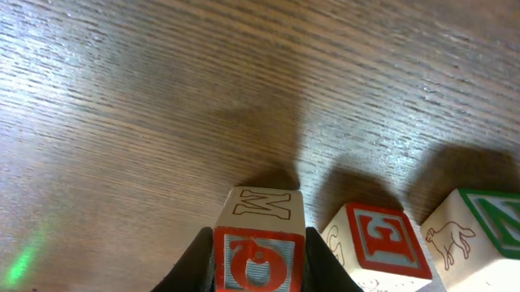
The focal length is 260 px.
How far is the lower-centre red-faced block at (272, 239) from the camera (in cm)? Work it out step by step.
True span ~ 2.8 cm
Edges: (213, 239), (305, 239)
Span in the image = 305 - 213 = 92 px
Distance = focal length * true span / span in the image = 260 * 2.8 / 92 = 7.9 cm
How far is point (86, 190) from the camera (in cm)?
11.9
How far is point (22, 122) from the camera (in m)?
0.094
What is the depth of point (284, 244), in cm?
7.9
